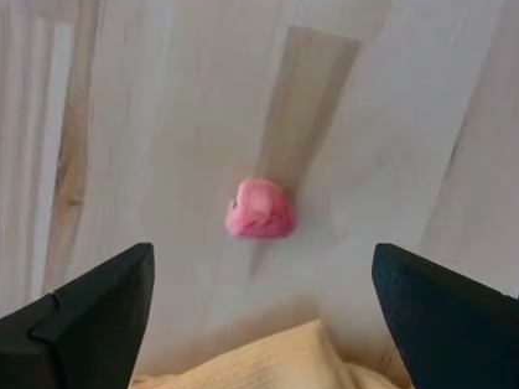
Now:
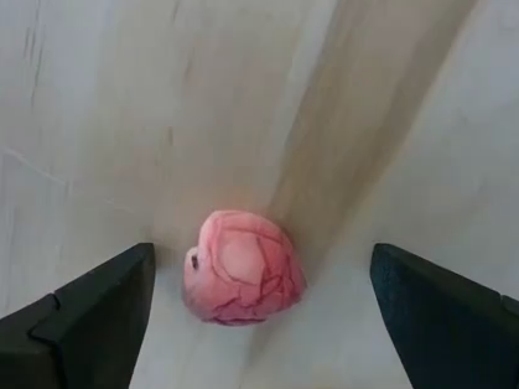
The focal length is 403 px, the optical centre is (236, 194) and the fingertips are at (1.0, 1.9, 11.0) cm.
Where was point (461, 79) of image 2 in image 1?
[358, 90]
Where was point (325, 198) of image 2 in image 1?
[290, 165]
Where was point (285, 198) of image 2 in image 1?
[265, 164]
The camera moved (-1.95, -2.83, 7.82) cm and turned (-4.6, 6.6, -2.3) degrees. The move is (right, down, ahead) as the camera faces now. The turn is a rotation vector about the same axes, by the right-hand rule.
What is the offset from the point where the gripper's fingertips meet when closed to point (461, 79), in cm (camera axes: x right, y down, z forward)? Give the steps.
Same point in image 1: (358, 90)
Lens distortion: small
Corrected for the turn = (358, 90) rotated by (4.6, -6.6, 2.3) degrees = (316, 62)
Shift in x = 316 - 461 = -145 px
Pixels from centre = 316 - 236 = 80 px
Depth = (focal length · move right - pixels from centre · move ahead) / shift = (403 · (-1.95) - 80 · 7.82) / (-145) = (-785.85 - 625.6) / (-145) = -1411.45 / (-145) = 9.7 cm
Right of the camera = (x - centre x) · depth / focal length = (461 - 236) · 9.7 / 403 = 5.4 cm
Down from the camera = (y - centre y) · depth / focal length = (79 - 194) · 9.7 / 403 = -2.8 cm
From the fingertips = (right, down, depth) - fingertips = (5.4, -2.8, 9.7) - (1.0, 1.9, 11.0) = (4.4, -4.7, -1.3) cm
If I closed now, would that point be between the fingertips? no
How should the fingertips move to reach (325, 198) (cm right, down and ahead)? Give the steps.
Same point in image 1: (290, 165)
Lens distortion: small
Corrected for the turn = (290, 165) rotated by (4.6, -6.6, 2.3) degrees = (245, 134)
Shift in x = 245 - 325 = -80 px
Pixels from centre = 245 - 236 = 9 px
Depth = (focal length · move right - pixels from centre · move ahead) / shift = (403 · (-1.95) - 9 · 7.82) / (-80) = (-785.85 - 70.38) / (-80) = -856.23 / (-80) = 10.7 cm
Right of the camera = (x - centre x) · depth / focal length = (325 - 236) · 10.7 / 403 = 2.4 cm
Down from the camera = (y - centre y) · depth / focal length = (198 - 194) · 10.7 / 403 = 0.1 cm
From the fingertips = (right, down, depth) - fingertips = (2.4, 0.1, 10.7) - (1.0, 1.9, 11.0) = (1.4, -1.8, -0.3) cm
If I closed now, would that point be between the fingertips? maybe
